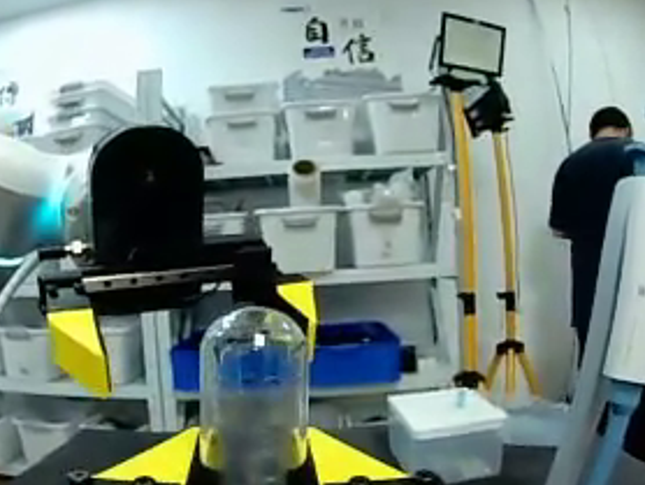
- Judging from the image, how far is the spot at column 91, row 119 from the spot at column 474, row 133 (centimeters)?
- 166.5 cm
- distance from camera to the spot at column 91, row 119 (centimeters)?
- 178.2 cm
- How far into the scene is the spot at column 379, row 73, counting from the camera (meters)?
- 2.378 m
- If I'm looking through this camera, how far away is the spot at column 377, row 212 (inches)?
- 69.9 in
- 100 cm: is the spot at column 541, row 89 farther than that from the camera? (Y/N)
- Y
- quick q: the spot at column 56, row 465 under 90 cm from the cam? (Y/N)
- Y
